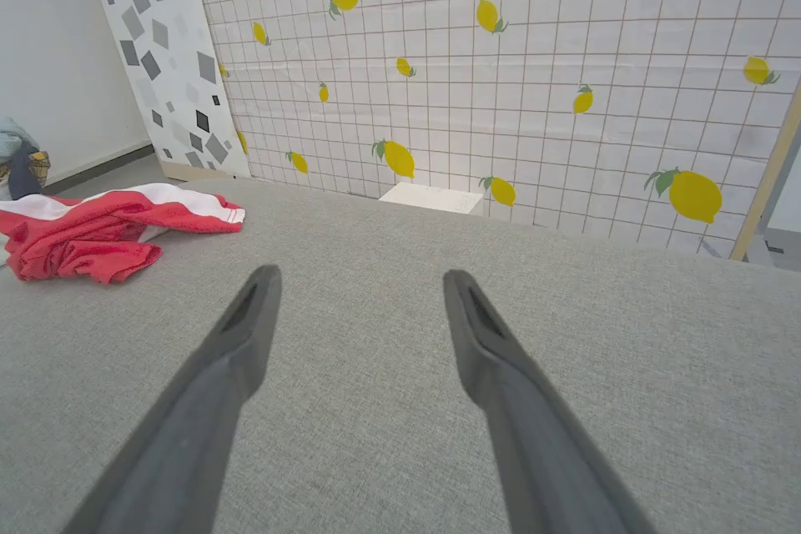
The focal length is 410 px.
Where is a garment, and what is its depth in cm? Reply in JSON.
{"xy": [78, 237], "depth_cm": 39.5}
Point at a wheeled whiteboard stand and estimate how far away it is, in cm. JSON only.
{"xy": [149, 504], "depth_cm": 5.4}
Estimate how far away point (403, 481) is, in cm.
19.7
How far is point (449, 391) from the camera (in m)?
0.23
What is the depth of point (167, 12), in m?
1.20
